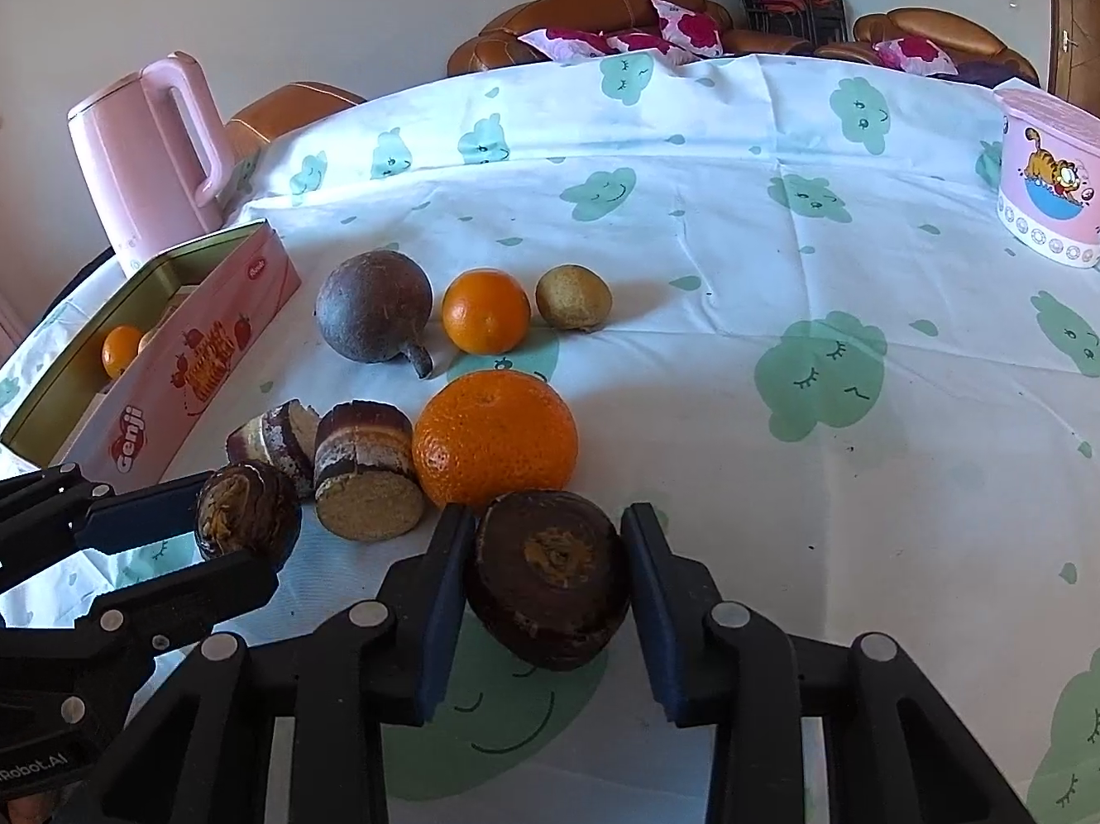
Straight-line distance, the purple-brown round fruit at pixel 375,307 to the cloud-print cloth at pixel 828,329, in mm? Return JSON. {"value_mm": 174}
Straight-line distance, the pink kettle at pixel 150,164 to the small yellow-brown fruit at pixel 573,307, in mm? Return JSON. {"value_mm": 480}
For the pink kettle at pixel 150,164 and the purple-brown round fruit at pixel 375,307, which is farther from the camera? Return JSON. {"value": "pink kettle"}
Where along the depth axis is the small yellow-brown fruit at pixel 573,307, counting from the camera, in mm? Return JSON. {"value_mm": 189}
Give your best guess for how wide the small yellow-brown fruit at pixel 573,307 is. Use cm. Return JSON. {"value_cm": 3.0}
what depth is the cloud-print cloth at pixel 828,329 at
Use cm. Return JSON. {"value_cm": 17.2}
